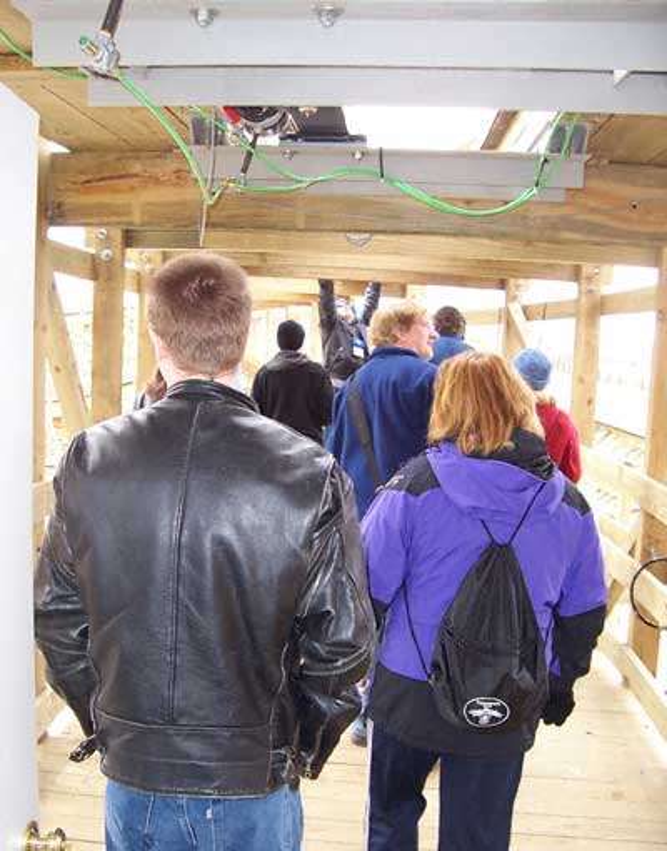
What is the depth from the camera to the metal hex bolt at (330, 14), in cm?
131.7
